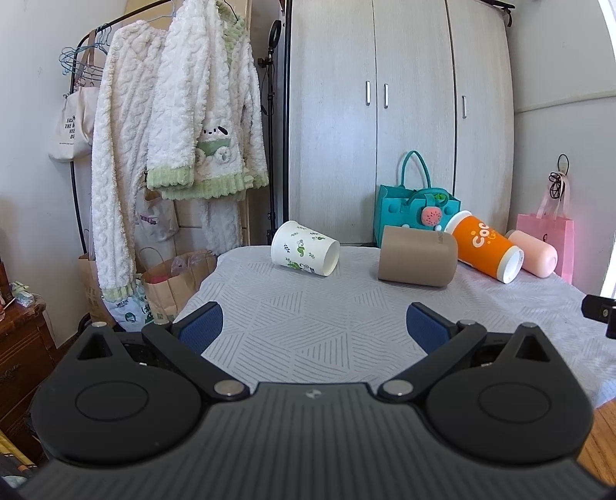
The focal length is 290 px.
How far is the surface at x=187, y=362 from where the picture was taken? Reply in plain English.
Somewhere near 6.8 centimeters.

How far is the surface at x=332, y=341 from where the picture was taken? Reply in plain English.
Somewhere near 25.7 centimeters.

How far is the surface at x=302, y=74 from where the picture was taken? Reply in plain English.
Somewhere near 94.6 centimeters.

How far is the surface at x=202, y=125 from where the picture was taken? Reply in plain English.
Somewhere near 67.2 centimeters.

How far is the surface at x=387, y=35 from where the picture was taken? Reply in plain English.
Somewhere near 90.4 centimeters.

How far is the surface at x=108, y=162 from where the picture was taken? Reply in plain English.
Somewhere near 64.5 centimeters.

